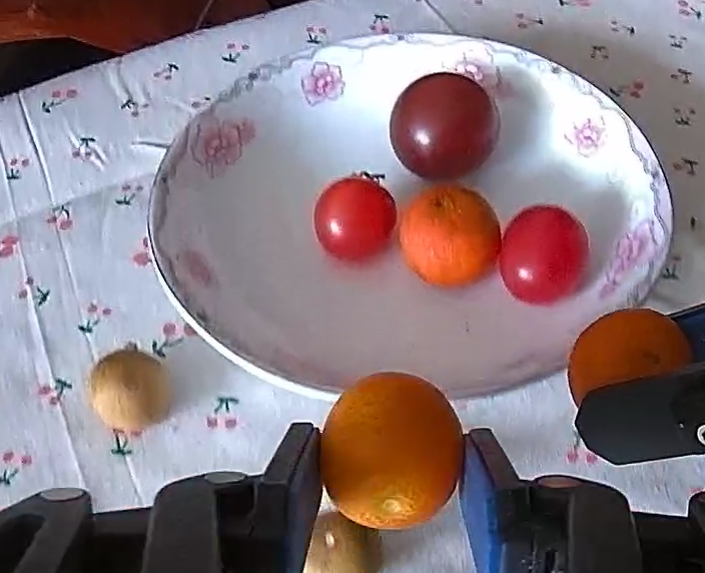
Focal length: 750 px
Input: From the camera's point of view, is pixel (x=54, y=262) or pixel (x=391, y=467) farther away?
Output: Seen from the camera, of pixel (x=391, y=467) and pixel (x=54, y=262) the further one is pixel (x=54, y=262).
Input: From the camera's point of view, is pixel (x=187, y=61) or pixel (x=205, y=243) farther away?
Output: Seen from the camera, of pixel (x=205, y=243) and pixel (x=187, y=61) the further one is pixel (x=187, y=61).
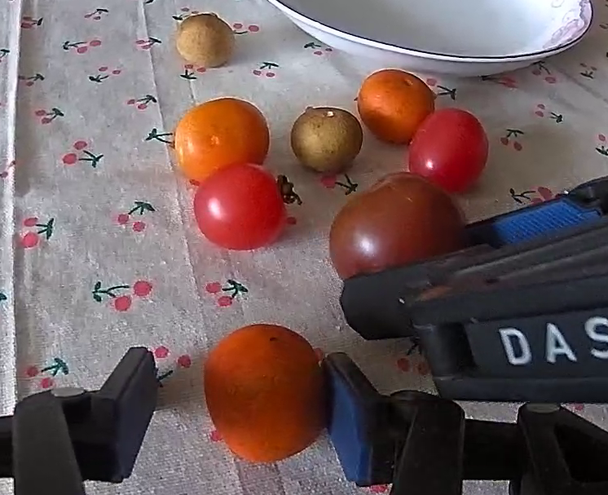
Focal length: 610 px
Input: From the camera's point of view, is pixel (x=160, y=267) or pixel (x=495, y=83) farther away?
Output: Seen from the camera, of pixel (x=495, y=83) and pixel (x=160, y=267) the further one is pixel (x=495, y=83).
Input: From the camera's point of view, is pixel (x=39, y=326) or pixel (x=109, y=408) farther away?
Output: Seen from the camera, of pixel (x=109, y=408) and pixel (x=39, y=326) the further one is pixel (x=39, y=326).
